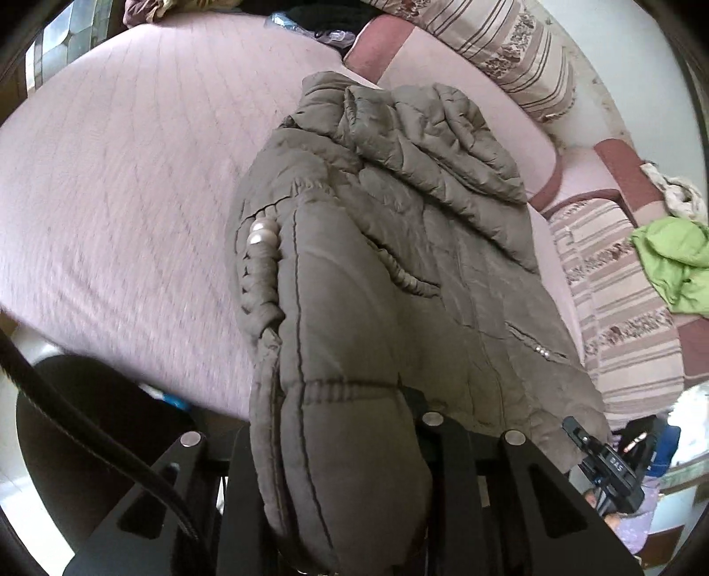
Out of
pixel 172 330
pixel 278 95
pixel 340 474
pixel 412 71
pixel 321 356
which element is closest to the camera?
pixel 340 474

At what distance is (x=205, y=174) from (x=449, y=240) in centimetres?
27.1

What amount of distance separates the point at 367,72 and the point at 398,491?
0.763 meters

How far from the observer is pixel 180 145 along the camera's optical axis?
0.661ft

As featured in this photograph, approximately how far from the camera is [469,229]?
0.339 meters

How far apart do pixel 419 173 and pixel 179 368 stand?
295 mm

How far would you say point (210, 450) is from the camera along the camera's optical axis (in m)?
0.064

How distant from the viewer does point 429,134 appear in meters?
0.291

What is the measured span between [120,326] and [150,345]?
0.095ft

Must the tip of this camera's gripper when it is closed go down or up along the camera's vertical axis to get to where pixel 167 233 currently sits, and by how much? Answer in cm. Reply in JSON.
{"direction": "up", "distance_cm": 8.4}

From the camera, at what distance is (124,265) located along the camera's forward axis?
149 mm

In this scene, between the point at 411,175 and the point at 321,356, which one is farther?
the point at 411,175

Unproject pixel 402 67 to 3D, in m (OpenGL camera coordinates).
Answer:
(0.123, 0.568, -0.492)

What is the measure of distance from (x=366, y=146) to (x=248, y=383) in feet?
0.786

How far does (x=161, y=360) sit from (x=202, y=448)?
0.125m

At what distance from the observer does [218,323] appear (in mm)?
179

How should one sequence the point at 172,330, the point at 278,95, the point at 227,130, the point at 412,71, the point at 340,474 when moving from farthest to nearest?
the point at 412,71 → the point at 278,95 → the point at 227,130 → the point at 172,330 → the point at 340,474

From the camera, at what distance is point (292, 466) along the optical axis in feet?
0.178

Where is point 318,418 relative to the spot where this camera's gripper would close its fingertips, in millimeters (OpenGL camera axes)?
(-8, 5, 68)

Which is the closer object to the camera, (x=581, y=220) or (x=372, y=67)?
(x=372, y=67)

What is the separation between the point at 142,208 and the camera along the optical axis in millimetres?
165

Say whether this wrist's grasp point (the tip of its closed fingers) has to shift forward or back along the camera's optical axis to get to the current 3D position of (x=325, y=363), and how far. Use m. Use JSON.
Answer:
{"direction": "back", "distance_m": 0.057}

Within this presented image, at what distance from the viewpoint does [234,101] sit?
26.3cm

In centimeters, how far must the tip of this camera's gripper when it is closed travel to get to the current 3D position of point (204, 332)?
11.3

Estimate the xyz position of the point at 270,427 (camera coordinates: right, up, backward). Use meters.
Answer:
(-0.021, -0.033, -0.062)

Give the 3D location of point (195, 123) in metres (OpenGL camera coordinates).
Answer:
(-0.175, 0.192, -0.220)

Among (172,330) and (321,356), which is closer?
(321,356)
